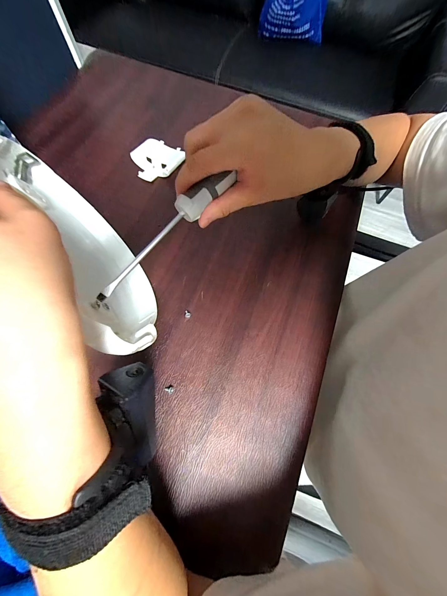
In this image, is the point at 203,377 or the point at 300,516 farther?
the point at 300,516

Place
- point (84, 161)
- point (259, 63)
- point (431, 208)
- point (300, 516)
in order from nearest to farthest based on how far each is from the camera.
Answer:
point (431, 208), point (300, 516), point (84, 161), point (259, 63)

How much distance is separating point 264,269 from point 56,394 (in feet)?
0.921

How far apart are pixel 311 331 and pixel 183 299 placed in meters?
0.172

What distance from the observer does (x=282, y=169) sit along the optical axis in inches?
7.65

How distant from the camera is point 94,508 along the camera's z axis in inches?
4.27

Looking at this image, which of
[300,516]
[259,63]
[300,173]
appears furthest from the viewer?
[259,63]

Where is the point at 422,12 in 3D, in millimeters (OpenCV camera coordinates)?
(874, -1250, 1046)

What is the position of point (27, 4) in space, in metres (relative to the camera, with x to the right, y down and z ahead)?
(-0.314, -0.470, 0.382)

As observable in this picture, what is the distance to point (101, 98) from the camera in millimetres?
446

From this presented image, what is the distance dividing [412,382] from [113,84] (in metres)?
0.649

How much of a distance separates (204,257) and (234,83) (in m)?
1.283

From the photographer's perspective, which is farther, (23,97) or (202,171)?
(23,97)

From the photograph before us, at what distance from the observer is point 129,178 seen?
383mm

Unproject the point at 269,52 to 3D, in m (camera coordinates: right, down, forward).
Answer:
(0.216, -1.151, 1.118)

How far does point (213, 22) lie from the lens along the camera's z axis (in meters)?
1.027

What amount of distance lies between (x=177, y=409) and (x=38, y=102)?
1.892ft

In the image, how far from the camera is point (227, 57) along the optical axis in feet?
3.551

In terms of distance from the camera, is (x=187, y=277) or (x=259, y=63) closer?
(x=187, y=277)

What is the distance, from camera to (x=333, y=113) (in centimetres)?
112.3

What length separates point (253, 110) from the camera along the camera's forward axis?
0.174 m

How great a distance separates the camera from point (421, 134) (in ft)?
0.900

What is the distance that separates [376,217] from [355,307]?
325 mm
